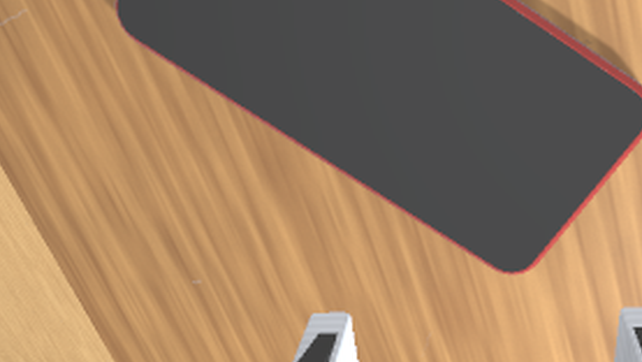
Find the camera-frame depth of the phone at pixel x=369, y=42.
156 millimetres

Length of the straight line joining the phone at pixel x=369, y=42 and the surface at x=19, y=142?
140 millimetres

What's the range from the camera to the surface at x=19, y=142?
231 millimetres

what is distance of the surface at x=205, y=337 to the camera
237 millimetres

